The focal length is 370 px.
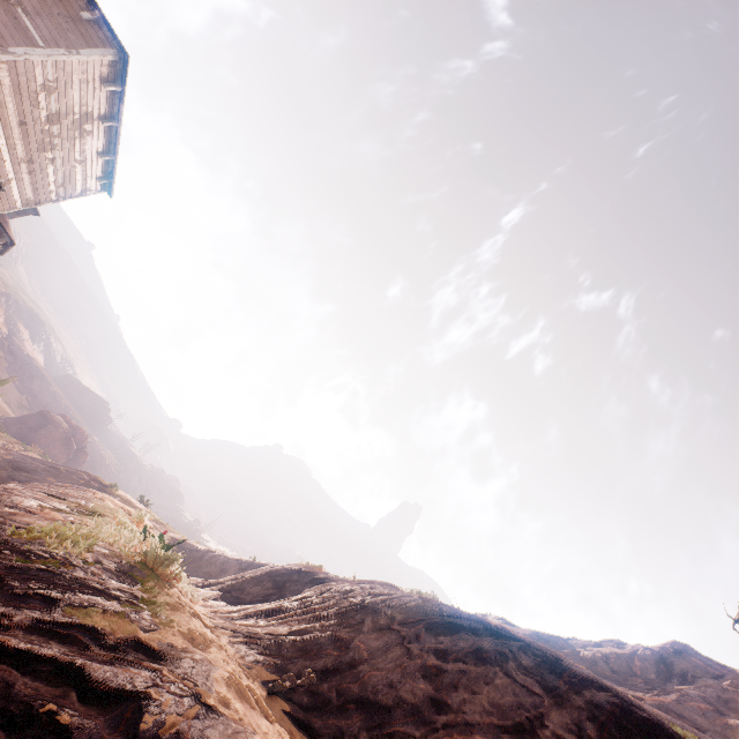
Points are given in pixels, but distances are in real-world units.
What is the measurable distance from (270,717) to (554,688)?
12.7ft

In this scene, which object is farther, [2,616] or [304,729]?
[304,729]

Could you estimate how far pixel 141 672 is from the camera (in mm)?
2414

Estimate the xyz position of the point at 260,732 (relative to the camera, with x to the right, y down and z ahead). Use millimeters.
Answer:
(-724, 2409, 2451)

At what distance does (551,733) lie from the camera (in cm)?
400

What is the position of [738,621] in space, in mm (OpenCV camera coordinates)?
(23073, 15779, 23109)

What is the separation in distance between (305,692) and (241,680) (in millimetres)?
1478

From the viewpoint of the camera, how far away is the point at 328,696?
13.4ft

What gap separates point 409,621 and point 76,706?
179 inches

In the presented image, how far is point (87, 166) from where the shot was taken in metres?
15.7

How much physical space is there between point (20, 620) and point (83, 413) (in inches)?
3243

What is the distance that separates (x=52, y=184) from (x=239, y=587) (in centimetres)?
1771

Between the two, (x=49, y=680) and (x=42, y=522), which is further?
(x=42, y=522)

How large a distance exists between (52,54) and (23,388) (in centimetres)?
6718

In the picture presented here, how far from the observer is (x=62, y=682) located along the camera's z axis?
2104 mm

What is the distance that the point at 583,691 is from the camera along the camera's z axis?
4.71 meters

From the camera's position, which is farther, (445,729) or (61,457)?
(61,457)

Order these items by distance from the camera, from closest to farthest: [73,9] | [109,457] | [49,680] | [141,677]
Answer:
1. [49,680]
2. [141,677]
3. [73,9]
4. [109,457]

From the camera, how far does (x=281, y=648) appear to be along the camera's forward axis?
15.5ft

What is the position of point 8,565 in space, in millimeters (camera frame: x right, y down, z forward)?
(-2920, 1584, 2990)

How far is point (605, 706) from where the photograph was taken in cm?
452

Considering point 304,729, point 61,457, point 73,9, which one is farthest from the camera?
point 61,457

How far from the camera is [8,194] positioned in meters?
14.8
